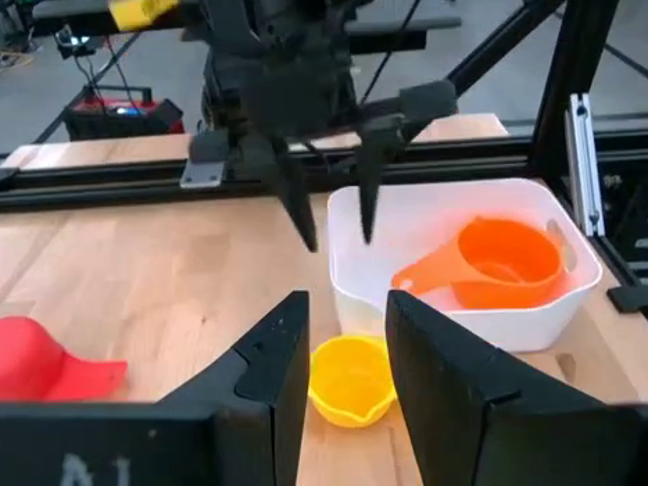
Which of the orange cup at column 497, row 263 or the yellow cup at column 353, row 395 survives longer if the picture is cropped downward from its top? the yellow cup
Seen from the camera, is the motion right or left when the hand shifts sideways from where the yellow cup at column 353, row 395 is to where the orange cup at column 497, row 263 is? right
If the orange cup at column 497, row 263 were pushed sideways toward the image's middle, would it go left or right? left
